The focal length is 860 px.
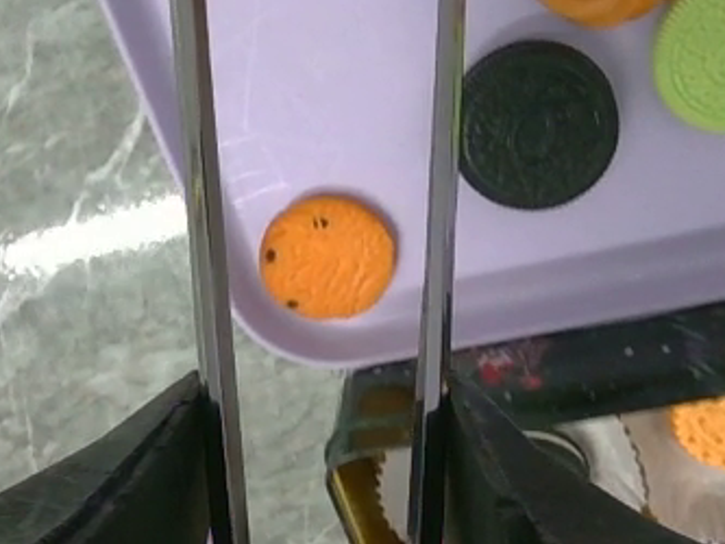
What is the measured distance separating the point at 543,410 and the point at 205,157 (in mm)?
132

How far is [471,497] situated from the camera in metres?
0.102

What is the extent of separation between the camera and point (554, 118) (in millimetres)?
229

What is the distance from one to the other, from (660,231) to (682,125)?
0.109 ft

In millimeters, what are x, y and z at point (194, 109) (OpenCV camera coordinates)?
(-26, -25, 132)

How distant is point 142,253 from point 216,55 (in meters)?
0.073

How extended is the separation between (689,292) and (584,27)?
0.086 metres

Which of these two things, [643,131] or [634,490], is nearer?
[643,131]

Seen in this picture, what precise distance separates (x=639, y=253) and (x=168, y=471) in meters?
0.187

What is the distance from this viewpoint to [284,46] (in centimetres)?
23.6

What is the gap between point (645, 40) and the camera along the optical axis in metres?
0.226

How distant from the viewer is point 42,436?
0.321 m

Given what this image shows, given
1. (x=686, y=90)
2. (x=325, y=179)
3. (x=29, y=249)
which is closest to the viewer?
(x=686, y=90)

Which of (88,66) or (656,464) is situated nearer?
(88,66)

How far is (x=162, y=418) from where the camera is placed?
0.117m

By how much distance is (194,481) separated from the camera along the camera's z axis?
0.125 meters

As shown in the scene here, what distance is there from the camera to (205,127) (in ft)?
0.445

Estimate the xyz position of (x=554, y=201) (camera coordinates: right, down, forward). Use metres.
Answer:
(0.054, -0.020, 0.240)

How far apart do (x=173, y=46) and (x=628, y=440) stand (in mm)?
180

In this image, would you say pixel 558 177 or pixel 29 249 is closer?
pixel 558 177

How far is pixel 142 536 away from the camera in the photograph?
3.77 inches

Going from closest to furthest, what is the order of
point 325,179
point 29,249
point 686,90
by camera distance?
point 686,90 → point 325,179 → point 29,249

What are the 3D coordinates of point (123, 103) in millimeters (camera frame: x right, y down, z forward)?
(-70, -49, 252)
